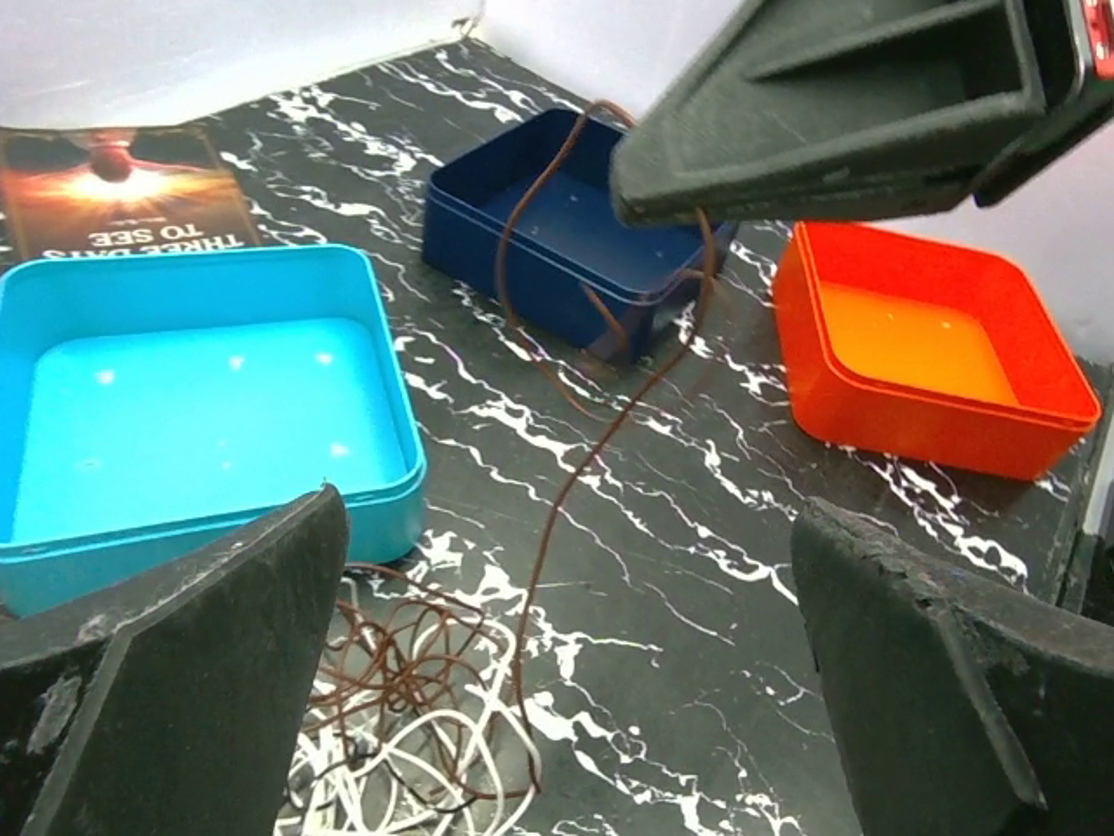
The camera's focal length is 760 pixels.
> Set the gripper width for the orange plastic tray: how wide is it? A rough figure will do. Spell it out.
Twenty centimetres.
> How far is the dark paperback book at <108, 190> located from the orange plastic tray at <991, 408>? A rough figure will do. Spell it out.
Sixty centimetres.
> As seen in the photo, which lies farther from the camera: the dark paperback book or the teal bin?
The dark paperback book.
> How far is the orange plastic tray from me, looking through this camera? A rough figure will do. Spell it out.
Forty-six centimetres.
